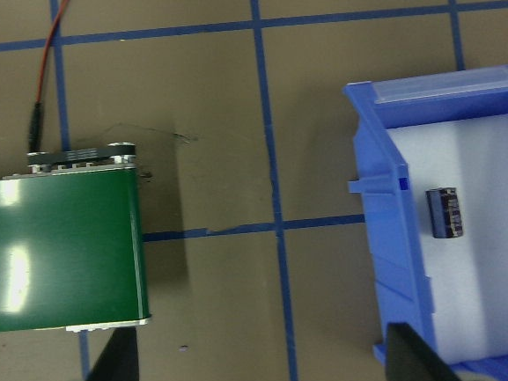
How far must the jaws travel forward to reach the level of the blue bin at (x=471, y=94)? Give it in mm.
269 mm along the approach axis.
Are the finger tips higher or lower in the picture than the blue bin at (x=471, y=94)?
In the picture, the finger tips appear lower than the blue bin at (x=471, y=94).
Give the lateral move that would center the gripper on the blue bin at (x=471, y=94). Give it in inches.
Roughly 9.3 in to the right.
